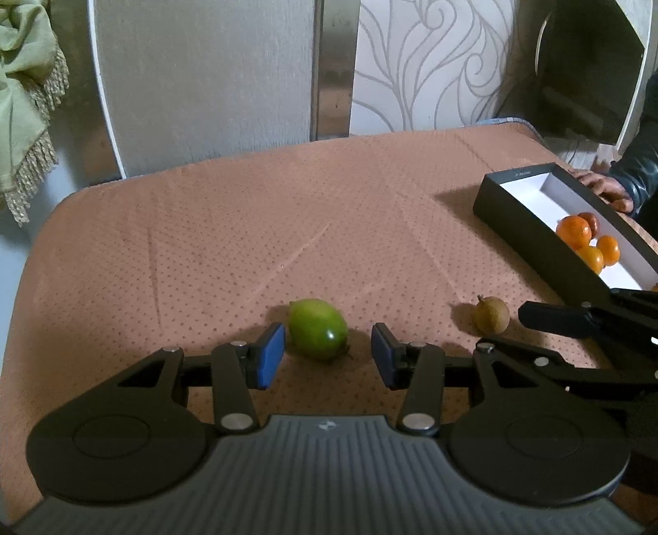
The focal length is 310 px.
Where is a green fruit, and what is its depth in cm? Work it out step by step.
Pixel: (318, 329)
Opposite edges: (317, 299), (317, 359)
Span in the image = 359 - 299 = 60 px
True span ≈ 3.2 cm
Depth = focal length * true span / span in the image = 310 * 3.2 / 60 = 16.5 cm
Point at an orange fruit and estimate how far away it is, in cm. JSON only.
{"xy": [574, 231], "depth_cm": 22.0}
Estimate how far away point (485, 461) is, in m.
0.044
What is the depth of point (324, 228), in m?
0.243
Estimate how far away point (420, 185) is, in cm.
30.4
